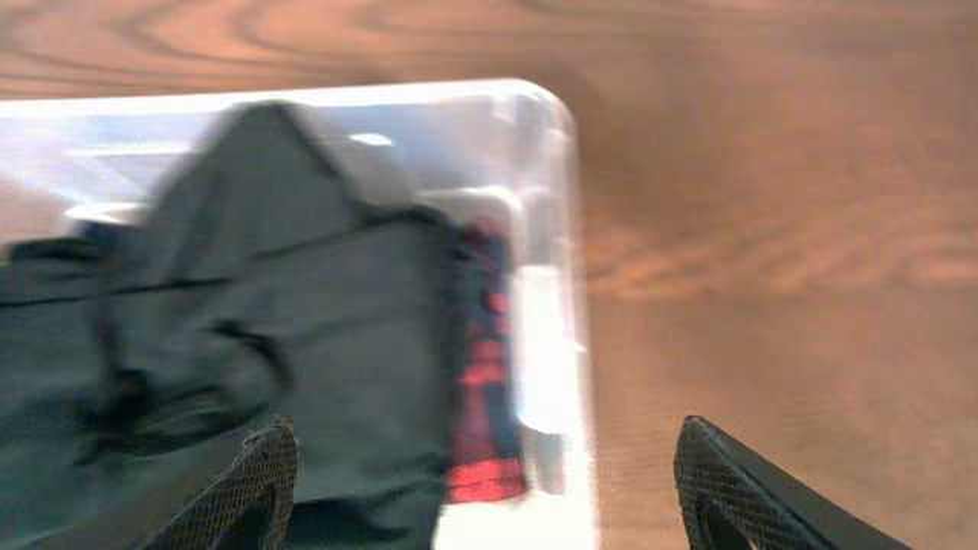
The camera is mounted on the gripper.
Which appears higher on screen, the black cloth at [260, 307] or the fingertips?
the black cloth at [260, 307]
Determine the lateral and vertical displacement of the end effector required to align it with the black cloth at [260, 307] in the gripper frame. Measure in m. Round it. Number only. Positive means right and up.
(-0.12, -0.05)
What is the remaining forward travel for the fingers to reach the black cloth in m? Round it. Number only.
0.15
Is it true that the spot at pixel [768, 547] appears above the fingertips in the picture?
no
